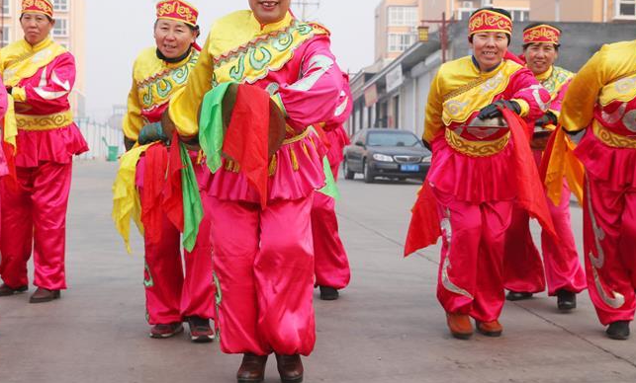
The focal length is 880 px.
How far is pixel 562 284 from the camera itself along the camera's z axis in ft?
21.3

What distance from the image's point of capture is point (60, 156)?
6.74 metres

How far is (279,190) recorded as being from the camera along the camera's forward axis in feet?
13.8

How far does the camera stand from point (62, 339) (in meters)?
5.40

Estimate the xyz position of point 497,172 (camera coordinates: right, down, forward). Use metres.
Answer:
(1.12, -0.12, 5.58)

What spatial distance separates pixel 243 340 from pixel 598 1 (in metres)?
40.7

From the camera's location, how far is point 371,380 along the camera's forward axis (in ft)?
14.8

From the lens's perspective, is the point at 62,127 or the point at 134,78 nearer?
the point at 134,78

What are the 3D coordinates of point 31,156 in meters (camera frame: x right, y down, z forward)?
(-2.19, -0.27, 6.65)

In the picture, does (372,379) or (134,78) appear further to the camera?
(134,78)

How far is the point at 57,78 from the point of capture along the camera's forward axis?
6689mm

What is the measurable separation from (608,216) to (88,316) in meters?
3.54

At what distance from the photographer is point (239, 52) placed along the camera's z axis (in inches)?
170

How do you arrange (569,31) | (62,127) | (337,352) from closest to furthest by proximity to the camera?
(337,352) → (62,127) → (569,31)

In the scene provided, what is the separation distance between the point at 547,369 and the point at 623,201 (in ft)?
4.68

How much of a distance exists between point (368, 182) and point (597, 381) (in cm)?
1977

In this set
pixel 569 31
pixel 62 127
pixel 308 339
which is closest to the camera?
pixel 308 339

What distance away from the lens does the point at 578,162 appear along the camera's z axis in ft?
20.4

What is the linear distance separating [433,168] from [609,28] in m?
30.9

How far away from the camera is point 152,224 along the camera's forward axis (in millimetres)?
5491

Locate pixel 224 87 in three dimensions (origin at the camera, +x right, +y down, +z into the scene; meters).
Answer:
(-0.42, -0.47, 3.95)

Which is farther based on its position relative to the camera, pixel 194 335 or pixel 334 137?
pixel 334 137

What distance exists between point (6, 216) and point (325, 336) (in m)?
2.86
